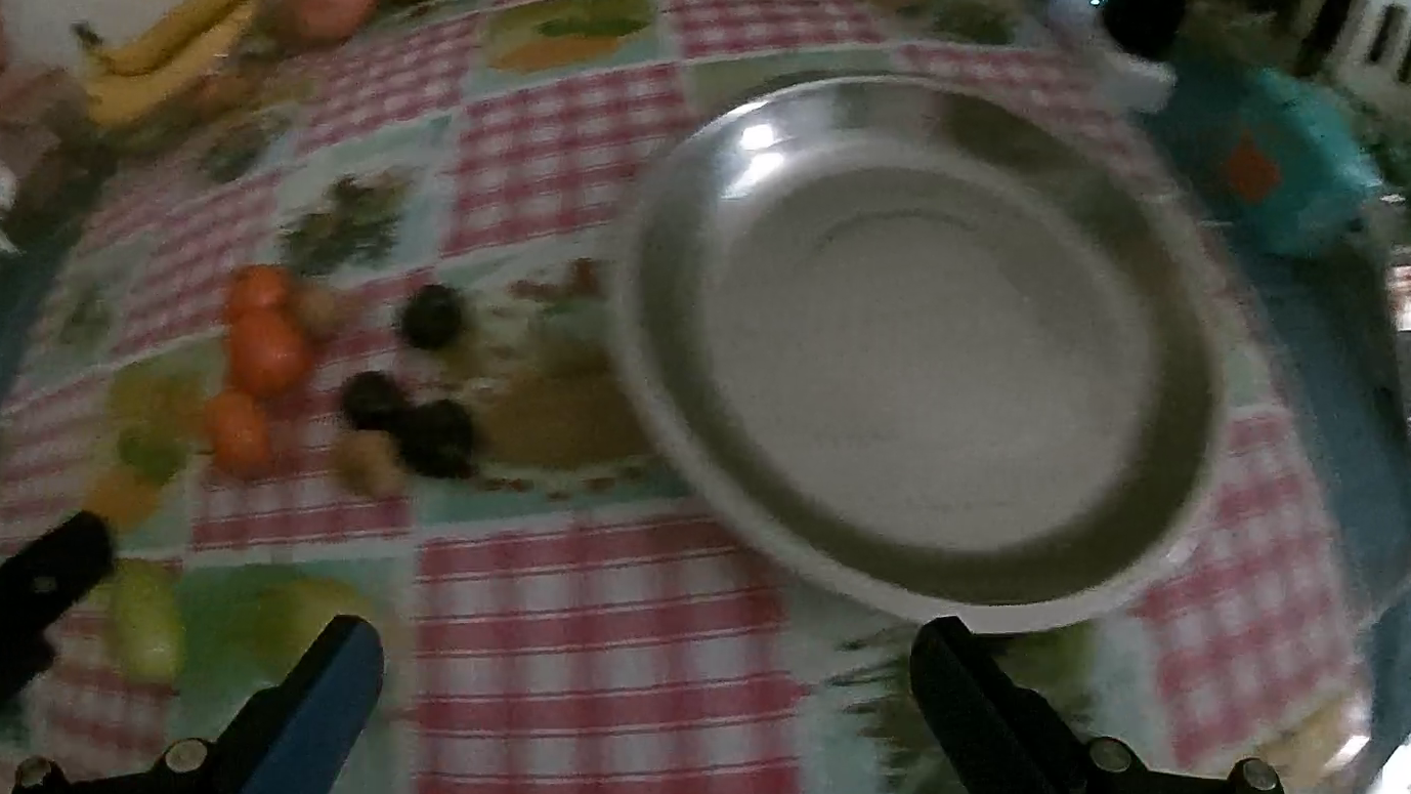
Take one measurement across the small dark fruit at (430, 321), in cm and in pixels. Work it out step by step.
Real size: about 2.6 cm
Edges: (417, 348), (448, 287)
Size in the image = sqrt((448 - 417)^2 + (348 - 287)^2) = 68 px
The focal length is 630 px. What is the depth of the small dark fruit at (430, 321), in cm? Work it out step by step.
Distance = focal length * real size / size in the image = 630 * 2.6 / 68 = 24.1 cm
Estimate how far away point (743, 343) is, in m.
0.221
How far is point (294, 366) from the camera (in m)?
0.234
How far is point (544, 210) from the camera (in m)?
0.266
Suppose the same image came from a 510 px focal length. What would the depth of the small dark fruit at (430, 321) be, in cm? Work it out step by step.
Distance = focal length * real size / size in the image = 510 * 2.6 / 68 = 19.5 cm
